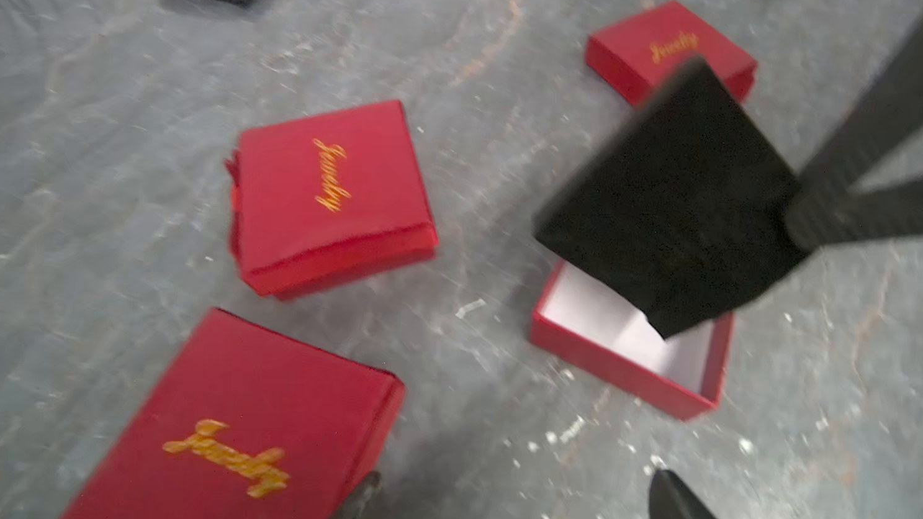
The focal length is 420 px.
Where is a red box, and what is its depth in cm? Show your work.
Location: (332, 222)
Endpoints: (233, 223), (420, 173)
Size in the image = sqrt((420 - 233)^2 + (223 - 173)^2) = 194 px
Real size ≈ 8.7 cm
Distance = focal length * real size / size in the image = 420 * 8.7 / 194 = 18.8 cm
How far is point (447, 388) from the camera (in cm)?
19.5
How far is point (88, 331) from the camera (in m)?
0.201
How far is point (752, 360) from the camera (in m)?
0.208
